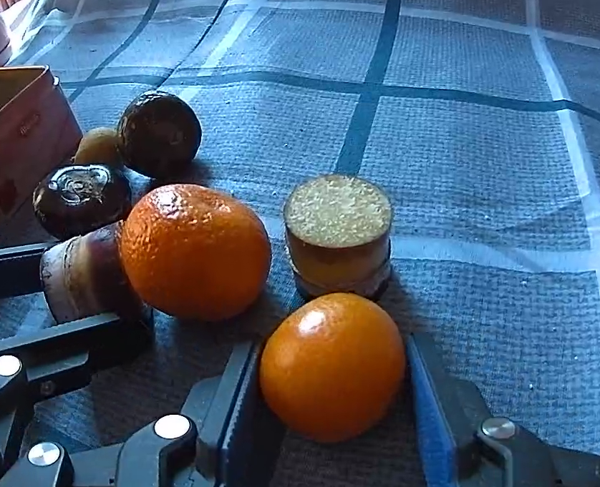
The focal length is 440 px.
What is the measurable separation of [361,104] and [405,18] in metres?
0.112

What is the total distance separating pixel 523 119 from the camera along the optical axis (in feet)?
0.636

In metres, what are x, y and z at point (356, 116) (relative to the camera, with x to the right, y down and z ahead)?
(0.028, -0.063, 0.210)

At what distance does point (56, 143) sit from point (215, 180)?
0.353 feet

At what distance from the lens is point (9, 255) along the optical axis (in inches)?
5.30

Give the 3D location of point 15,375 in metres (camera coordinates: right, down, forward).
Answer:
(-0.072, 0.033, 0.090)

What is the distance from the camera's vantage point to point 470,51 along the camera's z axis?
0.799ft

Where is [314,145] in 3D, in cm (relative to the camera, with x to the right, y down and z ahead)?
(0.7, -4.5, 19.9)

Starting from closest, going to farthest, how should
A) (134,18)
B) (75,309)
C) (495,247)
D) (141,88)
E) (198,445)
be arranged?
(198,445), (75,309), (495,247), (141,88), (134,18)

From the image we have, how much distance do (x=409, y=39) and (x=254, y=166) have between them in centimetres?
14.9

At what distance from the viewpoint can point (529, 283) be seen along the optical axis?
0.136 metres

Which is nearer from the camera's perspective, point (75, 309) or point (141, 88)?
point (75, 309)

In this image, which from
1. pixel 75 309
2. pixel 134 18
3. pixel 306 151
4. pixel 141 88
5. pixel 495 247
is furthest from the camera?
pixel 134 18

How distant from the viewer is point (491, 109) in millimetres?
201

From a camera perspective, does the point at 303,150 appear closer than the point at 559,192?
No

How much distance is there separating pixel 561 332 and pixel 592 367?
0.053 ft

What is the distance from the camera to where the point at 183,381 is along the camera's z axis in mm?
132

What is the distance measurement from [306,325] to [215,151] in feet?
0.406

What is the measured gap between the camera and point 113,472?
0.071m

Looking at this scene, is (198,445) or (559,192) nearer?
(198,445)

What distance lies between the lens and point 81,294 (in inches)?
4.95

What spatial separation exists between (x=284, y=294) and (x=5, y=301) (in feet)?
0.415

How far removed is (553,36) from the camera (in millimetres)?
250
